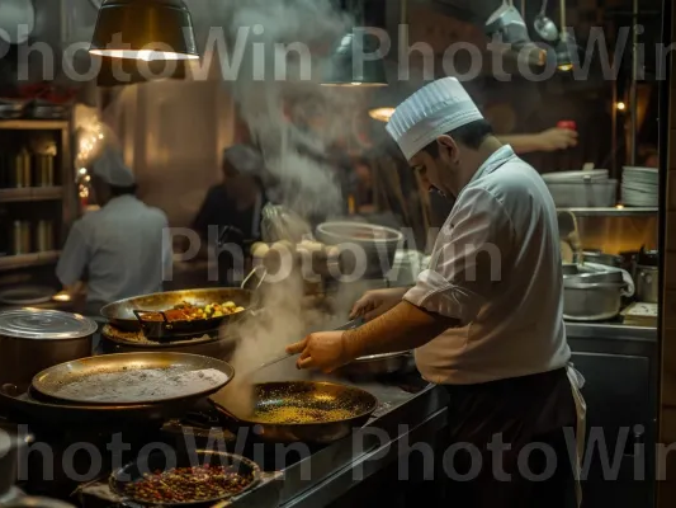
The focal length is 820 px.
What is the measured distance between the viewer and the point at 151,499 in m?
2.04

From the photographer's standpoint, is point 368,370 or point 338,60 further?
point 338,60

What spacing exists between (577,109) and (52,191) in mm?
4212

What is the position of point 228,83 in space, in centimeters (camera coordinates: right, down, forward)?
(-97, -151, 727)

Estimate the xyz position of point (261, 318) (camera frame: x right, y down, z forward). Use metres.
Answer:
(-0.33, 0.28, 3.53)

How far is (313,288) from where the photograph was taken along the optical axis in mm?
4261

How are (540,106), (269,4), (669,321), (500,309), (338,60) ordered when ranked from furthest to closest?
(540,106) → (269,4) → (338,60) → (500,309) → (669,321)

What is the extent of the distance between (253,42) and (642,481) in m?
3.93

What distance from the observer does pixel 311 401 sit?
2968 mm

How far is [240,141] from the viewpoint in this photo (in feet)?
24.6

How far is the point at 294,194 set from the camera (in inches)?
208

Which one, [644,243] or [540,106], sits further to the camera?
[540,106]

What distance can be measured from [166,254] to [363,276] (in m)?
2.12

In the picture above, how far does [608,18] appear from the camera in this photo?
624 cm

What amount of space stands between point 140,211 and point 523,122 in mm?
3056

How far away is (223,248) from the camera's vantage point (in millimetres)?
7195

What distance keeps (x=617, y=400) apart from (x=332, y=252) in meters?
1.76

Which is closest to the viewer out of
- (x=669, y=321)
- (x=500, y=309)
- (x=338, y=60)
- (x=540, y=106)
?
(x=669, y=321)

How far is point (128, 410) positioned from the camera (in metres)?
2.25

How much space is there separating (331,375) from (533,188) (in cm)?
114

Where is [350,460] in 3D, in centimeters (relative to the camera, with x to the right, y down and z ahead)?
(4, 67, 268)

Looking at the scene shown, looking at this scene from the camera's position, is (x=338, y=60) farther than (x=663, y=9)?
Yes

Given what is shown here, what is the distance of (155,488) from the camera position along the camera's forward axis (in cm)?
213
